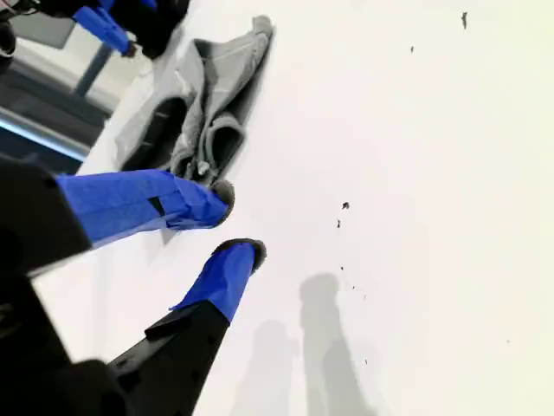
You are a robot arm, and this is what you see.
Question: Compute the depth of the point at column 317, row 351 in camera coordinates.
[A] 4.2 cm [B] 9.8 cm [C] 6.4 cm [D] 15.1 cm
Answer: [D]

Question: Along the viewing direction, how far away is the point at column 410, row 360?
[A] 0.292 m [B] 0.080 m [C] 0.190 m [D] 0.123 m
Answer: [D]

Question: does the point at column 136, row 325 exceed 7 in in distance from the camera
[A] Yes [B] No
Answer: [A]

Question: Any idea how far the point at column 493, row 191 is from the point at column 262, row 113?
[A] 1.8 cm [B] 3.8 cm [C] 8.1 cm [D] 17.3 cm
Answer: [D]

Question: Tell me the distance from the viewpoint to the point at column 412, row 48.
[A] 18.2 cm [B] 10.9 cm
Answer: [A]

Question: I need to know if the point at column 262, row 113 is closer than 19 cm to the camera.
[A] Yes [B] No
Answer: [B]

